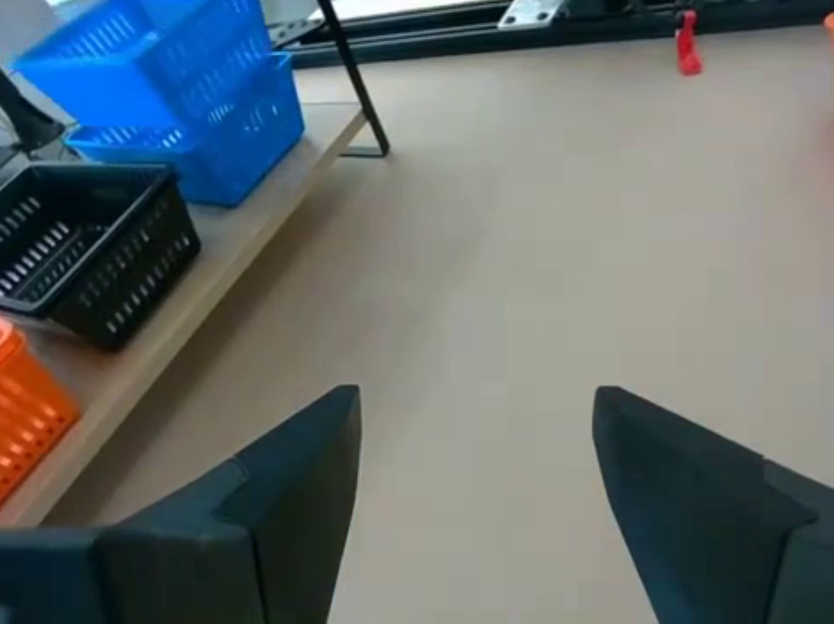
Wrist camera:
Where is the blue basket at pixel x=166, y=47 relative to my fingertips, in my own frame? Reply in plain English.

157 millimeters left, 84 millimeters up and 254 millimeters forward in the gripper frame.

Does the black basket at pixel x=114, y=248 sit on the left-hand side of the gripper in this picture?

Yes

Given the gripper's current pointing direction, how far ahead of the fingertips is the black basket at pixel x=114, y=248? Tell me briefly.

Roughly 203 millimeters ahead of the tips.

